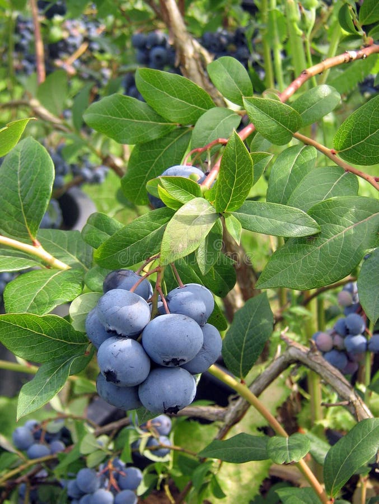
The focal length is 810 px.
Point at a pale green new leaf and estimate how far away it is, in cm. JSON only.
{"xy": [187, 229], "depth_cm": 20.6}
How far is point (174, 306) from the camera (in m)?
0.217
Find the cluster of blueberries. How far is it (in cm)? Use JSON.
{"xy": [151, 343], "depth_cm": 20.8}
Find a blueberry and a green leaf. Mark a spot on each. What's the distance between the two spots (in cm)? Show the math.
Blueberry: pixel (172, 339), depth ≈ 20.4 cm
Green leaf: pixel (126, 120), depth ≈ 29.0 cm
Gap across the image ≈ 7.1 cm
Depth gap = 29.0 − 20.4 = 8.6 cm
Total distance = √(gap across the image² + depth gap²) = √(7.1² + 8.6²) = 11.2 cm
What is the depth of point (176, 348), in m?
0.205
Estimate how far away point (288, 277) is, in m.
0.226
